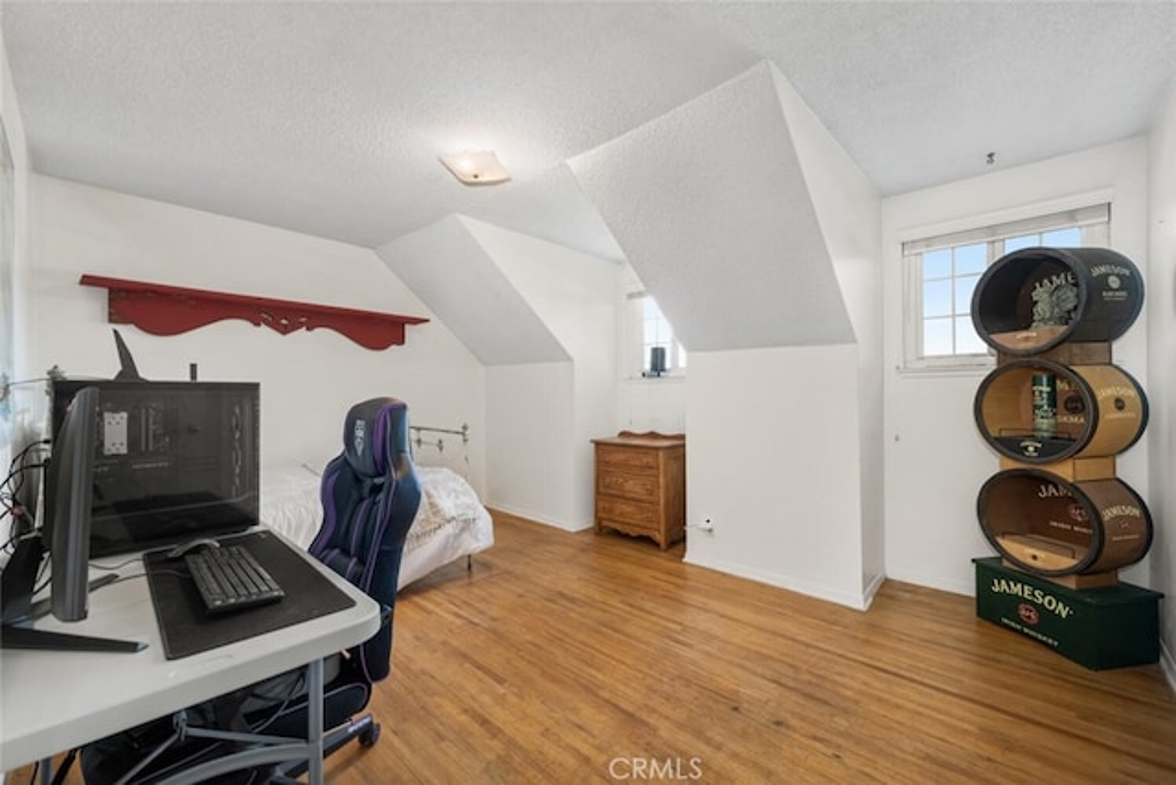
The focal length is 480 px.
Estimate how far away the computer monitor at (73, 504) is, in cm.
77.2
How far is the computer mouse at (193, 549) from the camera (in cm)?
139.0
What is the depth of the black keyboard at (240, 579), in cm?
109.8
